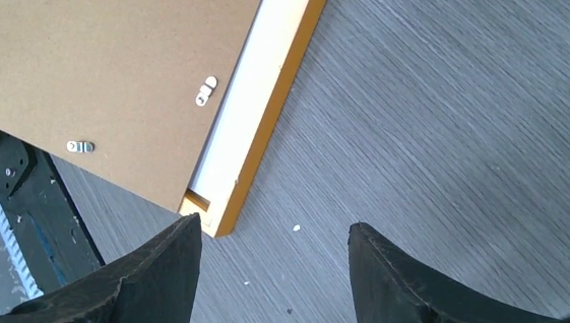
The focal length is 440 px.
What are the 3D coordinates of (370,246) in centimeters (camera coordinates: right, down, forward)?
(2.2, 2.2, 11.4)

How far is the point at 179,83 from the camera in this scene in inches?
12.80

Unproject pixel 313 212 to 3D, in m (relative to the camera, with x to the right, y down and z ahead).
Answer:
(0.019, 0.035, 0.299)

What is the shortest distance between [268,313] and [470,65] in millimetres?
213

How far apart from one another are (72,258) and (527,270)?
40.5 cm

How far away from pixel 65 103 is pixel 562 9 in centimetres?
33.3

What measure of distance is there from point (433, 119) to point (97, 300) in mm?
224

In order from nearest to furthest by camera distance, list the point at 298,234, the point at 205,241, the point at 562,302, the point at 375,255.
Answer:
the point at 375,255 < the point at 562,302 < the point at 298,234 < the point at 205,241

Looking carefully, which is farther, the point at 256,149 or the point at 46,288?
the point at 46,288

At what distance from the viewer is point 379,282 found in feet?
0.328

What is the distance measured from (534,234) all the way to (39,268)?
466mm

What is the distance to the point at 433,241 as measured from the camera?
0.258 meters

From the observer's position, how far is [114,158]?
0.339m

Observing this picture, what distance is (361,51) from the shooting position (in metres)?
0.283

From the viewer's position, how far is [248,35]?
31.3 centimetres

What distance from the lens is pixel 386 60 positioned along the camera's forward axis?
275mm

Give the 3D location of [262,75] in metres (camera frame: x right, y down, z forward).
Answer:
(-0.015, -0.058, 0.303)

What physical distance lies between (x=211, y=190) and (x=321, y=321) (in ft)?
0.399

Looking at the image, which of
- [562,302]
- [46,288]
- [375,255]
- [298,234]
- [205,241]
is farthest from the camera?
[46,288]

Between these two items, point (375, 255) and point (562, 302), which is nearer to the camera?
point (375, 255)

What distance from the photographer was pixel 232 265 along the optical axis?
0.335 metres

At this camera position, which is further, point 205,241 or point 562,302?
point 205,241

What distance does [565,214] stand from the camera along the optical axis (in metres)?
0.224
